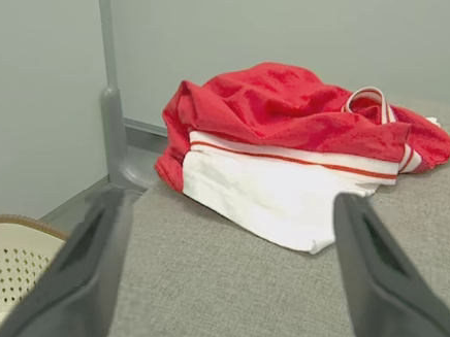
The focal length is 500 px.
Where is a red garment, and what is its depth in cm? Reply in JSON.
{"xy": [264, 106], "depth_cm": 40.1}
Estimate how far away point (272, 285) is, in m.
0.30
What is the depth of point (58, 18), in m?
0.71
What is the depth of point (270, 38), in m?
0.89
